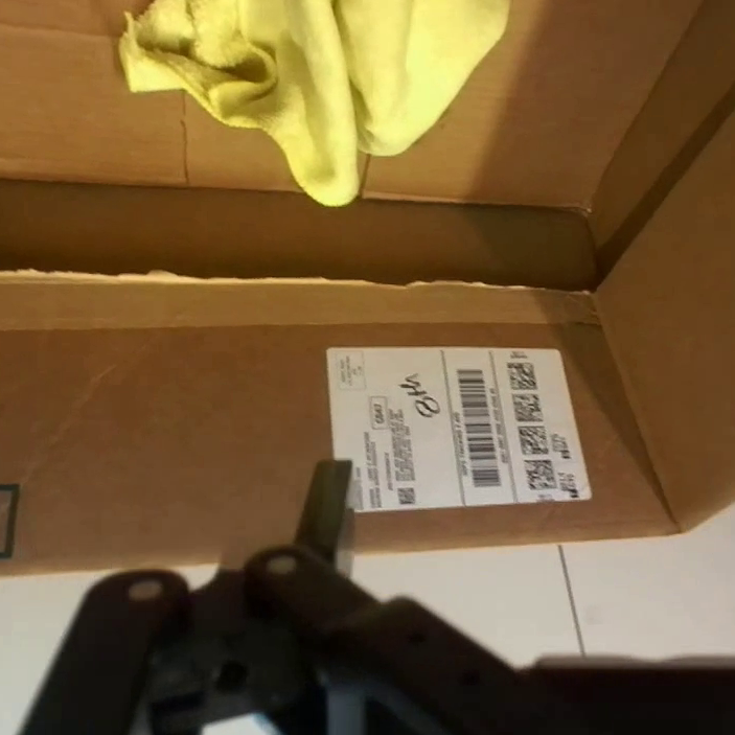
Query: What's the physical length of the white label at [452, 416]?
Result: 13.4 cm
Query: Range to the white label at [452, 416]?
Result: 41.4 cm
